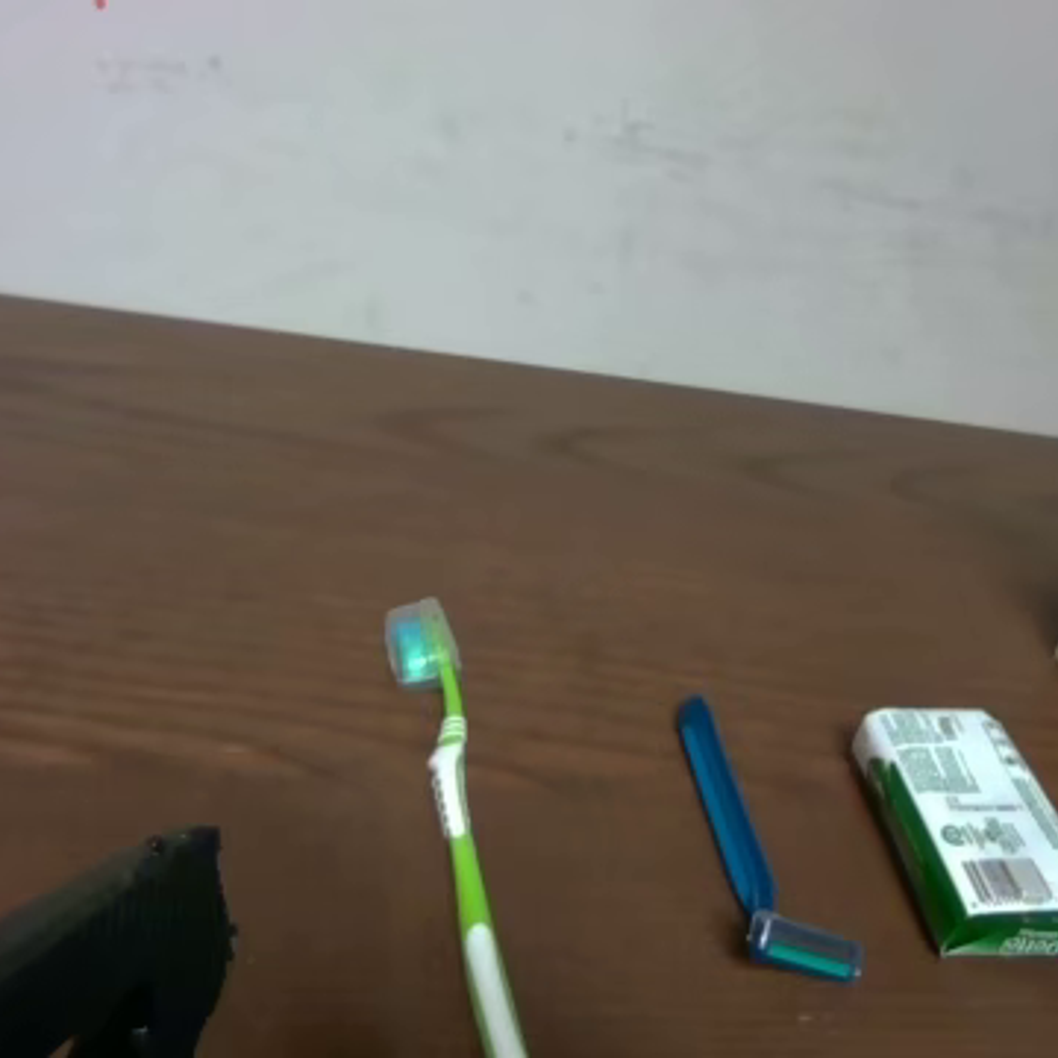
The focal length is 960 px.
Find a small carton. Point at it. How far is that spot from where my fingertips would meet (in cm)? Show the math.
Where the fingertips would meet: at (653, 870), depth ≈ 9.5 cm
Small carton: at (1012, 894), depth ≈ 28.5 cm
Ahead = object depth − fingertip depth = 28.5 − 9.5 = 19.0 cm
Right of the fingertips ≈ 10.6 cm
Down from the fingertips ≈ 7.5 cm
Straight-line distance = √(ahead² + right² + down²) = √(19.0² + 10.6² + 7.5²) = 23.0 cm
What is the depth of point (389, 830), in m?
0.291
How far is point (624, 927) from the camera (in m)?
0.279
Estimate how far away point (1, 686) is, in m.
0.307
